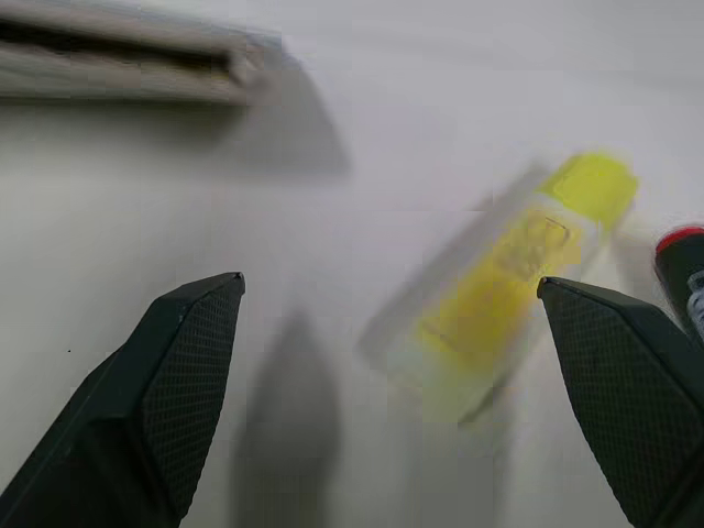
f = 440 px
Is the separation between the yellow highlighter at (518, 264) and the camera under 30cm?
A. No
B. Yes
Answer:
B. Yes
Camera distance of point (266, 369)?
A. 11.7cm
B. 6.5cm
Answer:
A. 11.7cm
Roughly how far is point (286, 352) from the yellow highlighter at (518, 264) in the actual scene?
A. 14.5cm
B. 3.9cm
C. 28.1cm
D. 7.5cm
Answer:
D. 7.5cm
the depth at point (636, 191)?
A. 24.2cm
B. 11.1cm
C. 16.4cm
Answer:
C. 16.4cm
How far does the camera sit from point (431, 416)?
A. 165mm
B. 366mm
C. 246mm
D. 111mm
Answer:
D. 111mm
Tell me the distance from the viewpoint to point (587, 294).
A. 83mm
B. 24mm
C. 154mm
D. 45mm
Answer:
A. 83mm
